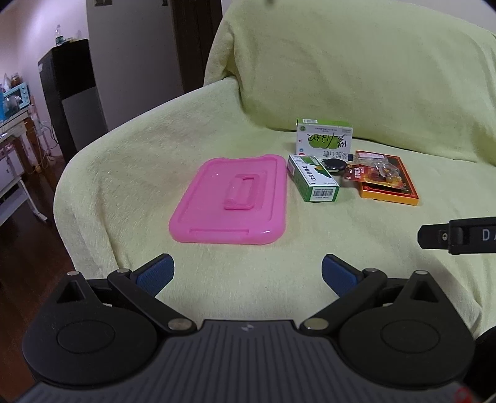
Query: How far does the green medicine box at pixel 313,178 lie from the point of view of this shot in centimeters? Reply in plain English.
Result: 36.8 cm, roughly.
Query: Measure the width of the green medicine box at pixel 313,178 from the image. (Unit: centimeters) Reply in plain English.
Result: Best guess: 5.9 cm.
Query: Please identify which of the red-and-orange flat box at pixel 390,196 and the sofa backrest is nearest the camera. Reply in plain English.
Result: The red-and-orange flat box is nearer.
